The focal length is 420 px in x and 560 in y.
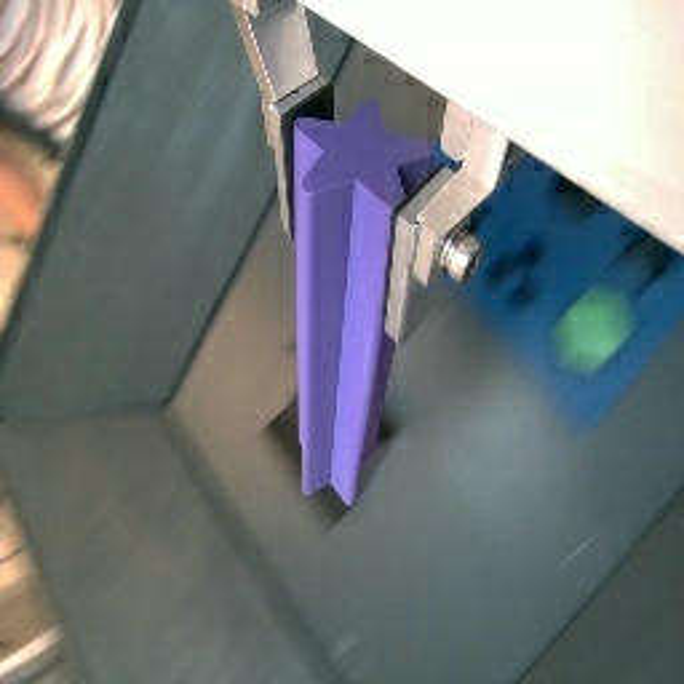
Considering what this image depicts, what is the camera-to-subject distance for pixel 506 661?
1.345ft

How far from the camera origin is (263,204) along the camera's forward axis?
1.772 ft

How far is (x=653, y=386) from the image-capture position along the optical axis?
365 mm

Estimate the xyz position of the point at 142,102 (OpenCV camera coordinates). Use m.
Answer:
(-0.222, -0.209, 0.480)

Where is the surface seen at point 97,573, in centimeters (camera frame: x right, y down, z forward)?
(-29.1, 21.4, 50.8)

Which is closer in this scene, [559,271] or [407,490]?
[559,271]

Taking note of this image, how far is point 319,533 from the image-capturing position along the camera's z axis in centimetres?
50.3

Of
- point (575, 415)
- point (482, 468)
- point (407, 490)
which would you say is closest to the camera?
point (575, 415)

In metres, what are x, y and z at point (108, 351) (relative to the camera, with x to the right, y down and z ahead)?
(-0.312, 0.010, 0.572)

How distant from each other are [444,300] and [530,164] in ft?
0.422

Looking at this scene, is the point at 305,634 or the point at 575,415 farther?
the point at 305,634

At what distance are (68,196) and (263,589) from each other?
43.5 centimetres

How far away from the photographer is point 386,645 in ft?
1.521

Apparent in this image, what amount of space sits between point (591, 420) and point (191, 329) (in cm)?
48.0

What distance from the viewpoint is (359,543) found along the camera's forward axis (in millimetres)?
481

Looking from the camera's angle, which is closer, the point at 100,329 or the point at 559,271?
the point at 559,271

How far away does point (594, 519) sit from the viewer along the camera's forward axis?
0.381m

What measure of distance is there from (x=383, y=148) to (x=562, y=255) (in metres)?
0.292

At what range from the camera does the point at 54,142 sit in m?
0.844

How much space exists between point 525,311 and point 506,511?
0.509ft

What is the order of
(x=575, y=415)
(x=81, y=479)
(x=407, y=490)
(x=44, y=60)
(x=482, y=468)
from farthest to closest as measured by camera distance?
(x=44, y=60), (x=81, y=479), (x=407, y=490), (x=482, y=468), (x=575, y=415)

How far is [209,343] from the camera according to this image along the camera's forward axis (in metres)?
0.585

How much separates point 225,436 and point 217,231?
20.7 centimetres
